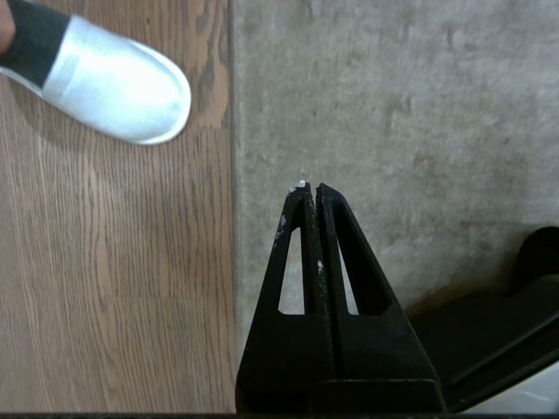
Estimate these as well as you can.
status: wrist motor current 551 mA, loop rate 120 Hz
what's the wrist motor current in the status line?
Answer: The wrist motor current is 551 mA.
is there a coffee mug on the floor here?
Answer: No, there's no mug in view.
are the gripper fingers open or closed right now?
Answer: closed, tips together
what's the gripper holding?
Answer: nothing
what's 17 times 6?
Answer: 102
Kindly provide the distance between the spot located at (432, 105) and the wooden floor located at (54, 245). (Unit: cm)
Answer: 52.0 cm
